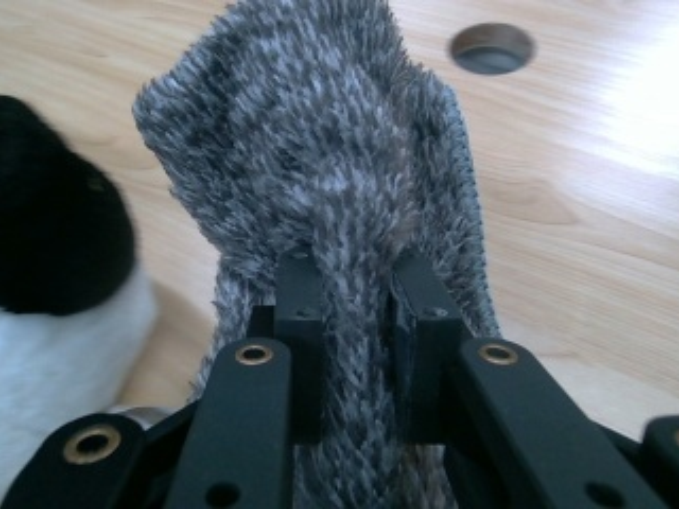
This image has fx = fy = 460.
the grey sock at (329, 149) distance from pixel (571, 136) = 0.19 meters
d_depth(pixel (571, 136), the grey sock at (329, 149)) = 0.14 meters
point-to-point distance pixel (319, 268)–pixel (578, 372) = 0.14 meters
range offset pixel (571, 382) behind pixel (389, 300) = 0.09 meters
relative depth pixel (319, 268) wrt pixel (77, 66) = -0.23 meters
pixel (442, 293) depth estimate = 0.08 meters
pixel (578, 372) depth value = 0.18 meters
